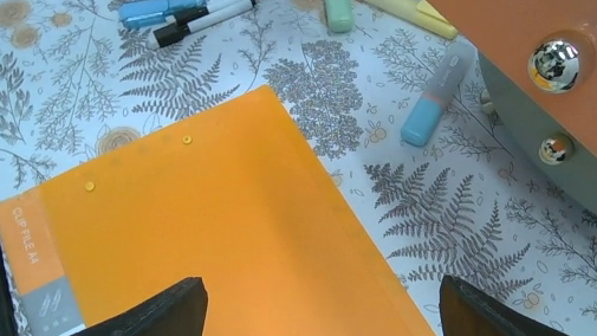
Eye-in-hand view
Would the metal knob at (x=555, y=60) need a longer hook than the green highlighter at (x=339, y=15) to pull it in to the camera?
No.
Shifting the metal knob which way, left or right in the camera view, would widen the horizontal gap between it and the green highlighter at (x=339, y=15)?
Right.
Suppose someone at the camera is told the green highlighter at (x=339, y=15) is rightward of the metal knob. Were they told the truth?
No.
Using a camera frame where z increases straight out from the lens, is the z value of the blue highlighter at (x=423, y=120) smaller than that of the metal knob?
No.
